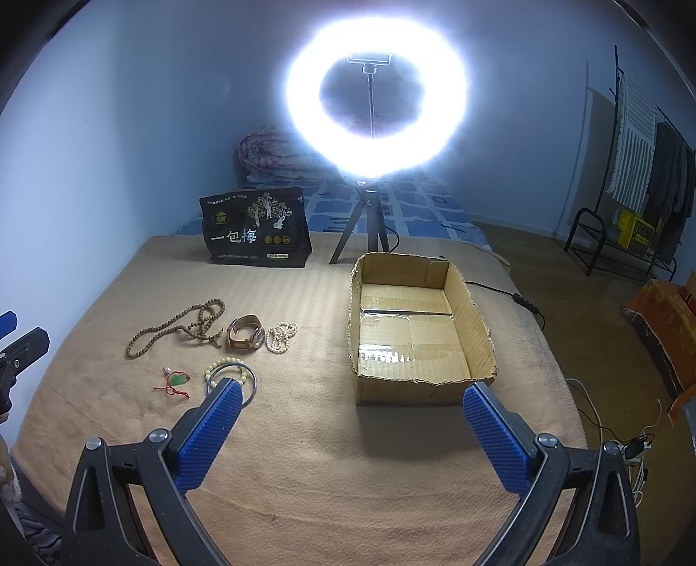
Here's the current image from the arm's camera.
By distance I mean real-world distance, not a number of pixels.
Q1. distance between the spot at (333, 527) and the spot at (336, 126)? Answer in a sentence.
A1. distance from the spot at (333, 527) to the spot at (336, 126) is roughly 0.541 m

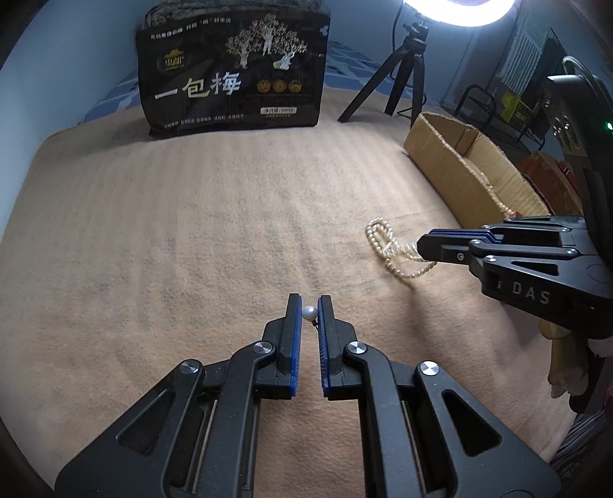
Q2. distance between the spot at (302, 367) and the spot at (463, 141)? Answer in a sentence.
A2. distance from the spot at (302, 367) to the spot at (463, 141) is roughly 0.413 m

